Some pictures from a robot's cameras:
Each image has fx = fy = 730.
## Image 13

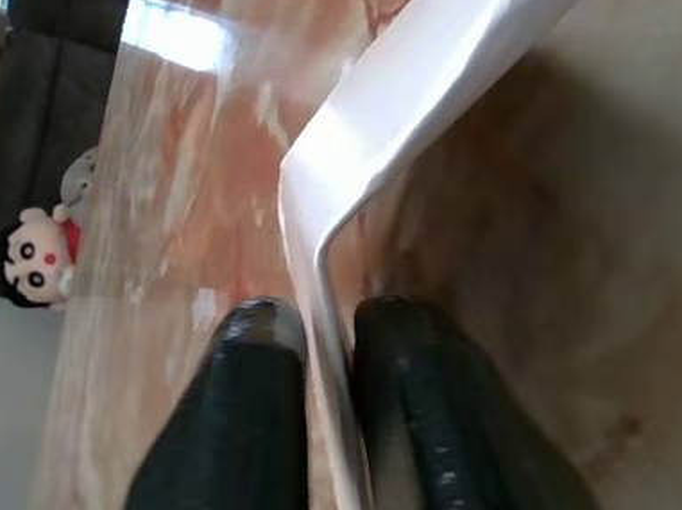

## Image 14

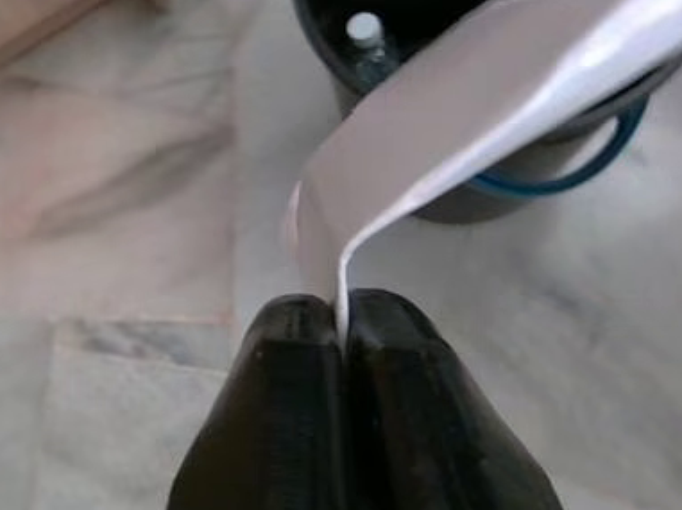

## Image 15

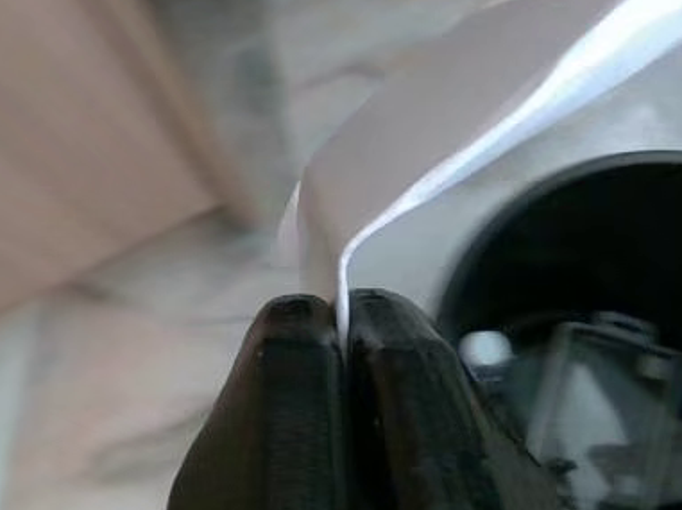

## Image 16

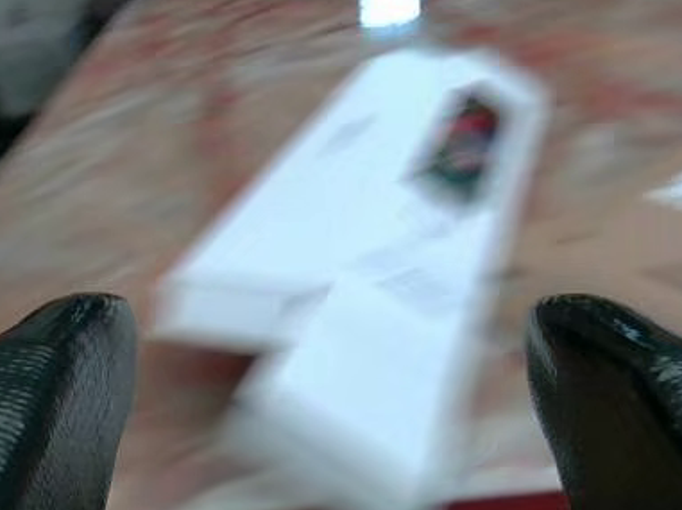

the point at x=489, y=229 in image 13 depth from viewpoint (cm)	15
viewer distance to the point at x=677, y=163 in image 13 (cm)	11
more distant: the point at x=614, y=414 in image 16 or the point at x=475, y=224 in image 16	point at x=475, y=224 in image 16
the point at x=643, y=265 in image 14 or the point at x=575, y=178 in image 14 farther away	point at x=643, y=265 in image 14
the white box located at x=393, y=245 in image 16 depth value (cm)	29
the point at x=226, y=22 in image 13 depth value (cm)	35
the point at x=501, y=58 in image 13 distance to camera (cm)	9
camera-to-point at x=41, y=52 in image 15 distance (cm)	39
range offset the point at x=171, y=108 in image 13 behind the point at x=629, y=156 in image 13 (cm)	31
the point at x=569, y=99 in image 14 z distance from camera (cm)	9
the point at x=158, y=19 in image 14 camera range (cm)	86
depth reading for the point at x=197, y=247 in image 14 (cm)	78
